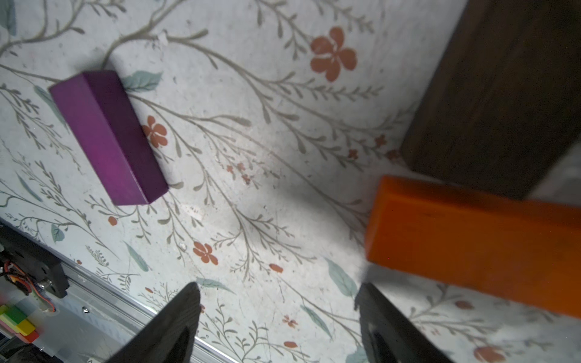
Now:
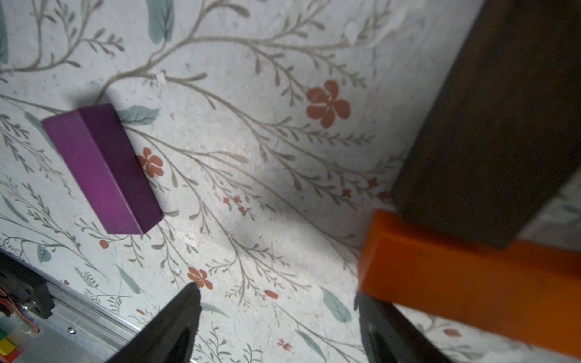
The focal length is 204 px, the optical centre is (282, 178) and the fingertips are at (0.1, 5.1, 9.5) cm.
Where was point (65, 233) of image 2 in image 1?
[76, 211]
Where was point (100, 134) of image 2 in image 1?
[104, 100]
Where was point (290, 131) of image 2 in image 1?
[293, 88]
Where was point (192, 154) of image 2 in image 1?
[194, 119]
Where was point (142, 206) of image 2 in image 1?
[147, 175]
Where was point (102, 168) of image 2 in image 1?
[107, 135]
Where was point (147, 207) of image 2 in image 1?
[152, 177]
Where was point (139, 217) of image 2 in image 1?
[144, 187]
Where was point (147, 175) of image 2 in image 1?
[151, 145]
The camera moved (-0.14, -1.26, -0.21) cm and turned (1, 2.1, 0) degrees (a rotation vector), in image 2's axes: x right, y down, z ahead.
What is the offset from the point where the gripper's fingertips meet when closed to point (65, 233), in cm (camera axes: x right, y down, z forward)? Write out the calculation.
Same point in image 1: (76, 211)
Lens distortion: small
Without the rotation = (76, 211) rotated by (-1, -2.1, 0) degrees = (60, 216)
Parallax in y = 216 − 233 = -17 px
Pixels from centre = 216 − 178 = 38 px
Depth = (focal length × move down − pixels from centre × move ahead) ÷ parallax = (204 × (-1.26) − 38 × (-0.21)) ÷ (-17) = (-257.04 − (-7.98)) ÷ (-17) = -249.06 ÷ (-17) = 14.7 cm
Right of the camera = (x − centre x) × depth ÷ focal length = (65 − 282) × 14.7 ÷ 204 = -15.6 cm
Down from the camera = (y − centre y) × depth ÷ focal length = (233 − 178) × 14.7 ÷ 204 = 4.0 cm
Offset = (right, down, depth) − fingertips = (-15.6, 4.0, 14.7) − (0.1, 5.1, 9.5) = (-15.7, -1.1, 5.2) cm
Between the fingers? no
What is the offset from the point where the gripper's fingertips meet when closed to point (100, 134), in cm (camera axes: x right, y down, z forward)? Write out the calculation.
Same point in image 1: (104, 100)
Lens distortion: small, but non-square pixels can throw off triangulation
Depth by eye ≈ 8.8 cm
Right of the camera = (x − centre x) × depth ÷ focal length = (100 − 282) × 8.8 ÷ 204 = -7.9 cm
Down from the camera = (y − centre y) × depth ÷ focal length = (134 − 178) × 8.8 ÷ 204 = -1.9 cm
Offset = (right, down, depth) − fingertips = (-7.9, -1.9, 8.8) − (0.1, 5.1, 9.5) = (-8.0, -7.0, -0.7) cm
Between the fingers? no
